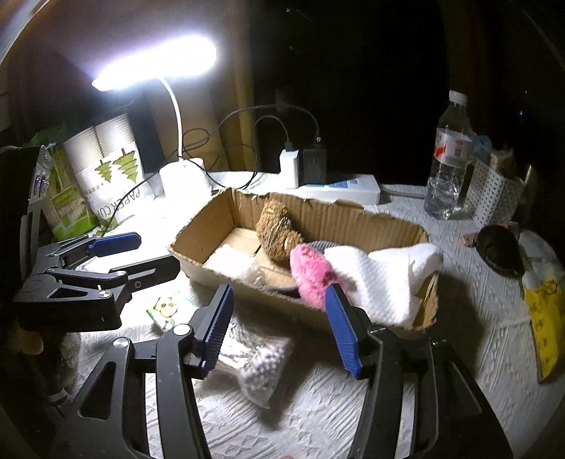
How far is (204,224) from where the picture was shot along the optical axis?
26.5cm

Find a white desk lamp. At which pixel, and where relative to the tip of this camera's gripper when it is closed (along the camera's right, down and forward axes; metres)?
(184,177), offset (-0.181, -0.136, 0.241)

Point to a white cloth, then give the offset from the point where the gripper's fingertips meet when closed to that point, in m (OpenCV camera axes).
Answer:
[385,279], offset (0.092, 0.007, 0.044)

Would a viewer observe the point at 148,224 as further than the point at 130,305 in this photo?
Yes

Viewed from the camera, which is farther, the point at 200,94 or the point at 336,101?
the point at 336,101

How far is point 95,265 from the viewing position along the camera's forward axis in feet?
0.90

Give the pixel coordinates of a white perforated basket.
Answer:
(494, 192)

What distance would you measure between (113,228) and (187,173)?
198 mm

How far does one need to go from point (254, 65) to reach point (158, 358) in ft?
1.99

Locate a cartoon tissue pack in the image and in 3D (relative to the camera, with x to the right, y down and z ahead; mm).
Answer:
(168, 309), at (-116, 82, 194)

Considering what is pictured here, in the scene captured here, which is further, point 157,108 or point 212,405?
point 157,108

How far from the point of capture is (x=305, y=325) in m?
0.19

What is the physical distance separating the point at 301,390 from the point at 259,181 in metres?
0.39

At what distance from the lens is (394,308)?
14.9cm

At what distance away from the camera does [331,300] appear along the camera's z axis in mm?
104

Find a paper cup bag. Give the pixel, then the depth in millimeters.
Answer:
(109, 173), 303 millimeters

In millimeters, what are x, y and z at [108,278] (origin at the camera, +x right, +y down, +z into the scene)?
(-103, 29, 98)

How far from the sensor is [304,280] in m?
0.17

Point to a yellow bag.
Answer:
(544, 318)

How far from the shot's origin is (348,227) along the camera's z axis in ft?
0.81

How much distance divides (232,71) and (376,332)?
560 millimetres

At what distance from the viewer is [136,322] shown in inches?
8.04

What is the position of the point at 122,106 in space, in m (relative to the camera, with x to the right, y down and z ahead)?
(-0.293, -0.230, 0.274)
